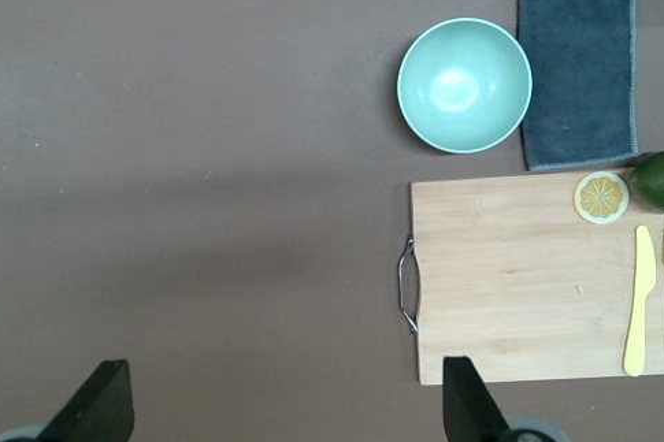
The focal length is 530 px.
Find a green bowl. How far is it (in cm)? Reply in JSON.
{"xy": [464, 82], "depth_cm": 56.6}
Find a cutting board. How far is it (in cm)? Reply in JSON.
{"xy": [526, 283], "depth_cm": 58.6}
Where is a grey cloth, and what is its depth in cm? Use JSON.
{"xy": [577, 19], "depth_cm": 55.9}
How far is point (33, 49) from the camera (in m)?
0.59
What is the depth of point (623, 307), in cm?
58.6
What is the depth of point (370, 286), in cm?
60.5
